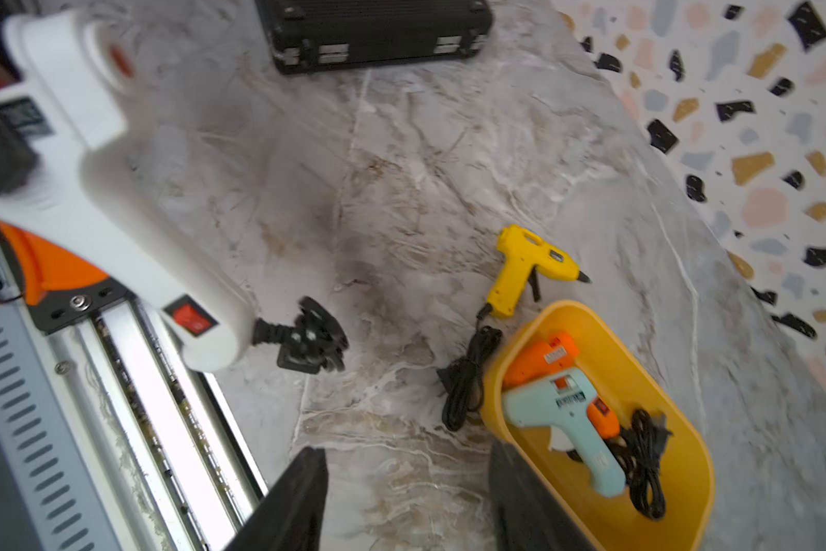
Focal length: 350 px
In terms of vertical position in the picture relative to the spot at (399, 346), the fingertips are further down.
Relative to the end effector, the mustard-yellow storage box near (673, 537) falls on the right.
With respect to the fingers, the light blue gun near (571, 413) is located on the right.
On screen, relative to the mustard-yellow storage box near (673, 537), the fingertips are higher.
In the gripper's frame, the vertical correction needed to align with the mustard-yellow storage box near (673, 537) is 29.1 centimetres down.
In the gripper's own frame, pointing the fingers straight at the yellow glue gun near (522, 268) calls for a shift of 12.9 centimetres right and 9.9 centimetres down.
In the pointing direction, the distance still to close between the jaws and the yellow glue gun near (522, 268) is 30.5 centimetres.
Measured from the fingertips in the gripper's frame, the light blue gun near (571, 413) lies 15.7 centimetres right, 18.7 centimetres down and 18.5 centimetres forward.
